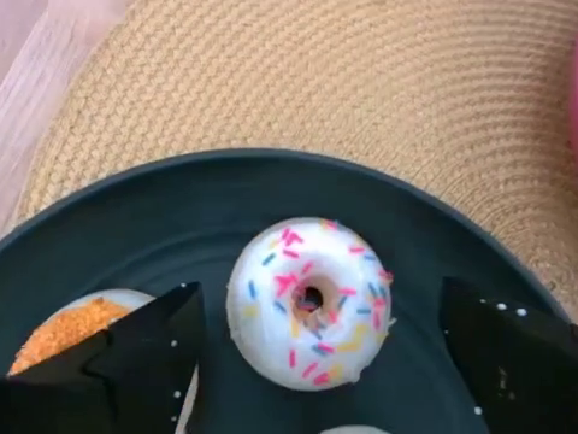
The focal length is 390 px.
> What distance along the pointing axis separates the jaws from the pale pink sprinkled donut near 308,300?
0.6 cm
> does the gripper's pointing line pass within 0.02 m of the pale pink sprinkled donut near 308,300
yes
